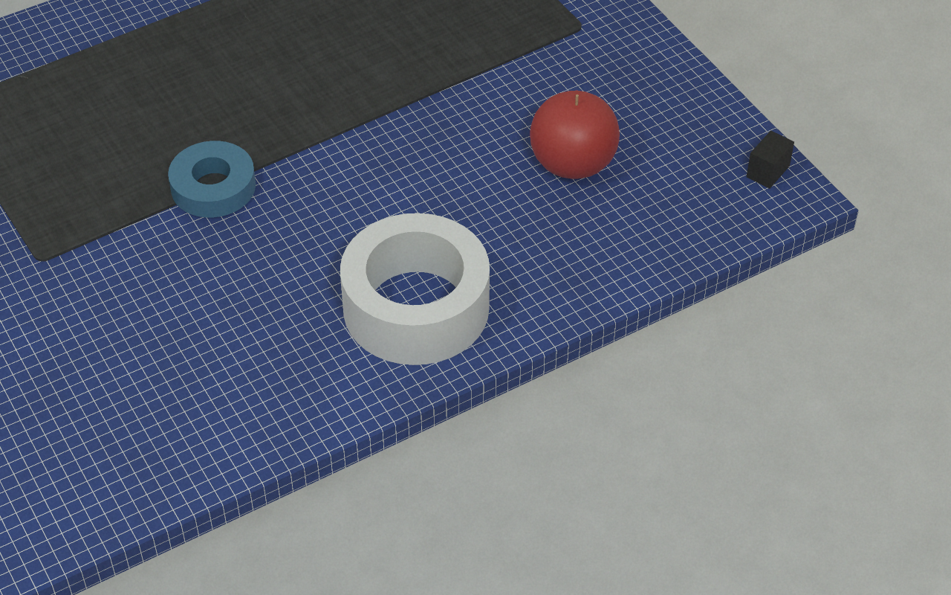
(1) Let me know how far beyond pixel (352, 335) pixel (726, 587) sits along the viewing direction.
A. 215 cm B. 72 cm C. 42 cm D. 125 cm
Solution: B
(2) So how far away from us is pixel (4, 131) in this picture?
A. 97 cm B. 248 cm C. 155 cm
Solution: C
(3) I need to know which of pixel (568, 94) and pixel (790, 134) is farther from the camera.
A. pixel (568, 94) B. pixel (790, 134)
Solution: B
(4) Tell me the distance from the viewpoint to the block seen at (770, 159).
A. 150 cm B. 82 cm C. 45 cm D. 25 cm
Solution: A
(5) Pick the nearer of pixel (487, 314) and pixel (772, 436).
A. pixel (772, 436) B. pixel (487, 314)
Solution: B
